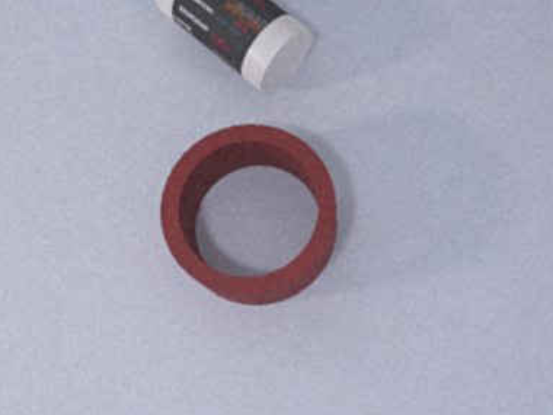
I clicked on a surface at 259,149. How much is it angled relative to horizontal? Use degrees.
approx. 90 degrees

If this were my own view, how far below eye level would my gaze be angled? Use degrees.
approx. 75 degrees

